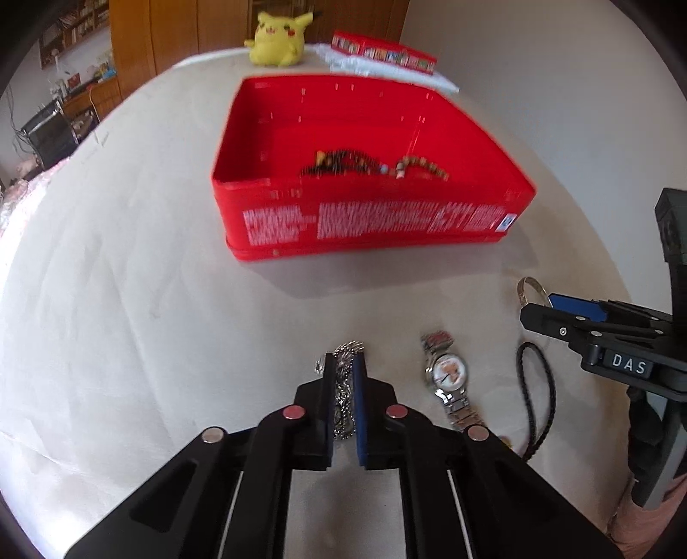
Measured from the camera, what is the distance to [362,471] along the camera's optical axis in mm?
123

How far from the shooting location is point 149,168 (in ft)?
0.709

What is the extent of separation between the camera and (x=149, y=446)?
10.6 centimetres

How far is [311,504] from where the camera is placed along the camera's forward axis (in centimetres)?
11.0

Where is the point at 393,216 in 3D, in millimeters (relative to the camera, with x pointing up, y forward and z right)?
(51, 170, 33)

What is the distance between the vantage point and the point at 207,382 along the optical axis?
0.134 m

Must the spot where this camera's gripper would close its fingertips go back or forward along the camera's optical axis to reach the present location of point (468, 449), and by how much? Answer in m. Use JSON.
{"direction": "back", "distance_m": 0.071}

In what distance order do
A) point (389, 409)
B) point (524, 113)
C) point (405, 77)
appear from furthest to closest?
point (524, 113)
point (405, 77)
point (389, 409)

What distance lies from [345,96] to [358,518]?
0.412m

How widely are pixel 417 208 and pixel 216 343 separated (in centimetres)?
15.7

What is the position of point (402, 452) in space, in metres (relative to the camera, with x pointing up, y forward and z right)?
(-0.048, 0.068, 0.018)

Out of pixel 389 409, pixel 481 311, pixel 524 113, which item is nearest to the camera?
pixel 389 409

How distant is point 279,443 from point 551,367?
8.85 inches

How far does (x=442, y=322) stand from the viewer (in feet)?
0.577

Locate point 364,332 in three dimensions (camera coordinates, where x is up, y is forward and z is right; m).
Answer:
(-0.025, 0.165, 0.013)

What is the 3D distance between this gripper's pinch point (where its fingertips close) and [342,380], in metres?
0.021

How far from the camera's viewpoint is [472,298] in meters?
0.190

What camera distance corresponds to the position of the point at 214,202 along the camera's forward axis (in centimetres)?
20.0

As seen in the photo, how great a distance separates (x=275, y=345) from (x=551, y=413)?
22.1 cm

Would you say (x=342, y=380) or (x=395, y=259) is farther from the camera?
(x=395, y=259)

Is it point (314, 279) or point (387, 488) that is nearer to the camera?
point (387, 488)

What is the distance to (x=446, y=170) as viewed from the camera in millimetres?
274

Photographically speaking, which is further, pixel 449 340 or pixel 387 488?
pixel 449 340

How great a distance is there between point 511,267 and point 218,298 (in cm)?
25.0

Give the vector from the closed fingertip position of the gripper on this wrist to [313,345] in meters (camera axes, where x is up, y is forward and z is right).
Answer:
(0.003, 0.026, -0.018)

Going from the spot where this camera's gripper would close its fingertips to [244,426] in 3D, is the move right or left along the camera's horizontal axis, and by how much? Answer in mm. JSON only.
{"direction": "left", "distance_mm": 55}

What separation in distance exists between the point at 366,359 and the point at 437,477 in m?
0.107
